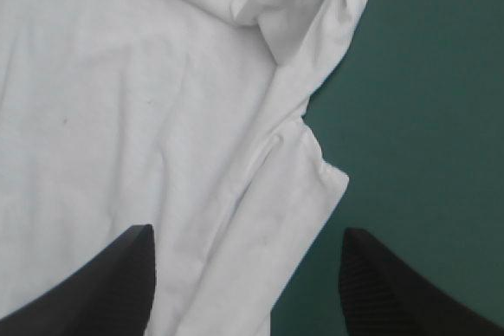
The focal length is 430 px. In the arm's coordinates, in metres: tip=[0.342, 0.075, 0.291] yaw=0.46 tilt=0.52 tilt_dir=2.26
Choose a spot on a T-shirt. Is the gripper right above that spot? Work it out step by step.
T-shirt: at (98, 87)
Where the gripper would land: (278, 226)
Gap right in the picture: about -0.155 m
Gap up in the picture: about 0.113 m
Picture right, in the arm's axes = (cos(yaw), sin(yaw)) = (cos(0.46), sin(0.46)) = (0.896, 0.444)
Picture up, in the arm's axes = (-sin(yaw), cos(yaw)) = (-0.444, 0.896)
Move = gap right * picture right + gap up * picture up = -0.155 * (0.896, 0.444) + 0.113 * (-0.444, 0.896) = (-0.189, 0.032) m
Goal = tip + move = (0.342, 0.075) + (-0.189, 0.032) = (0.153, 0.107) m
Length of the move = sqrt((-0.189)^2 + 0.032^2) = 0.192 m
Lined up (within 0.02 m)? 0.192 >= 0.02, so no
